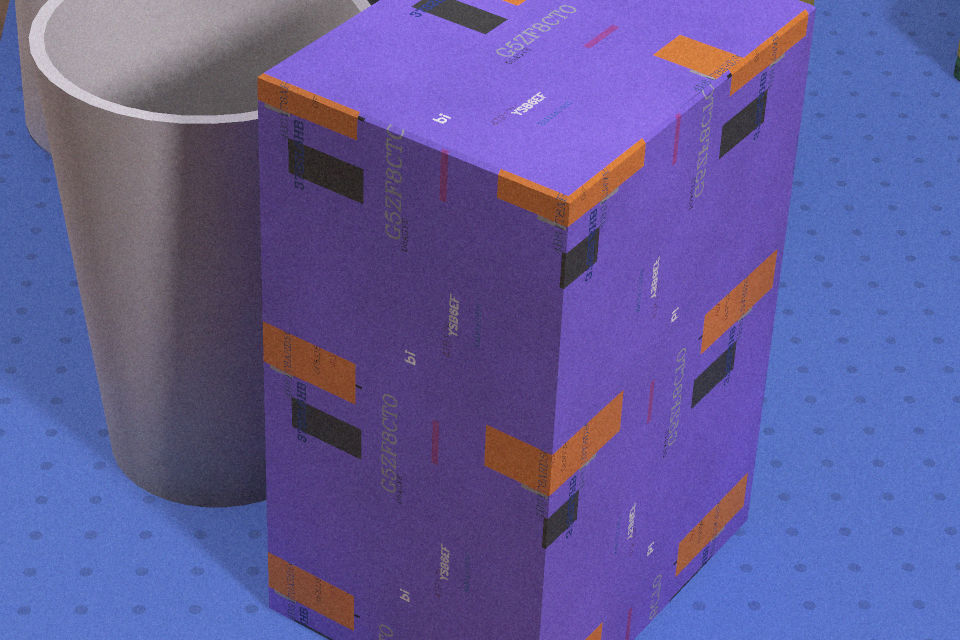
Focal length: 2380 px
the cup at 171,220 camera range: 47.7 centimetres
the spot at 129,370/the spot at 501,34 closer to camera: The spot at 501,34
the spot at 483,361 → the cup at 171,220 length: 8.3 centimetres
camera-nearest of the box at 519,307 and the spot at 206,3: The box at 519,307
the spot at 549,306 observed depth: 41.3 centimetres
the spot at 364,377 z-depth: 45.1 centimetres
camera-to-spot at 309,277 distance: 44.6 centimetres
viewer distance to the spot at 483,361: 42.9 centimetres
